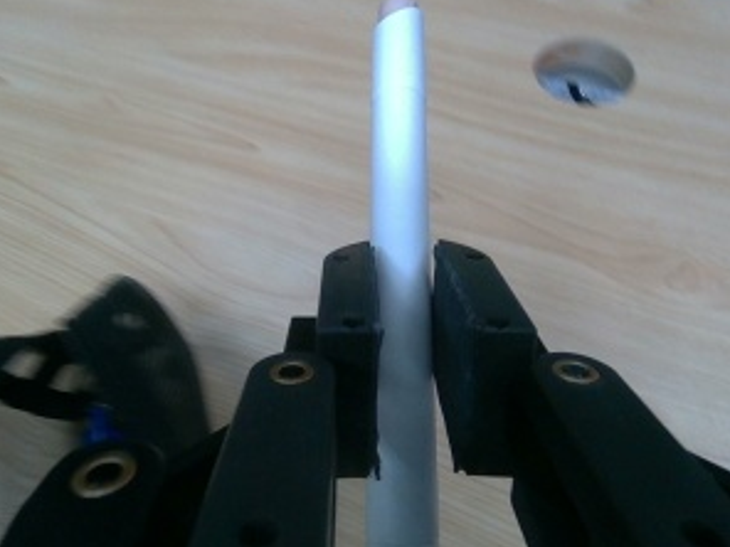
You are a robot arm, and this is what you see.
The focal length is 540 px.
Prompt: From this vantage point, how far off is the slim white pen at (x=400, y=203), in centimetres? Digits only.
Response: 9.9

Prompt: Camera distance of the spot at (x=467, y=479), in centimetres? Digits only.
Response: 18.9

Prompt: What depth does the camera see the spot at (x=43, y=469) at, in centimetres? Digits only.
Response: 20.2

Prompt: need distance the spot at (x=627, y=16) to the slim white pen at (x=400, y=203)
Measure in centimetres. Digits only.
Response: 27.5

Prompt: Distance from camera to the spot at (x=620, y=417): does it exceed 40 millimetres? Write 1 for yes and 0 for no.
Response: 1

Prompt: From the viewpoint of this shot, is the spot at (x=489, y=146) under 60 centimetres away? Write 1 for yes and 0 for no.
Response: 1

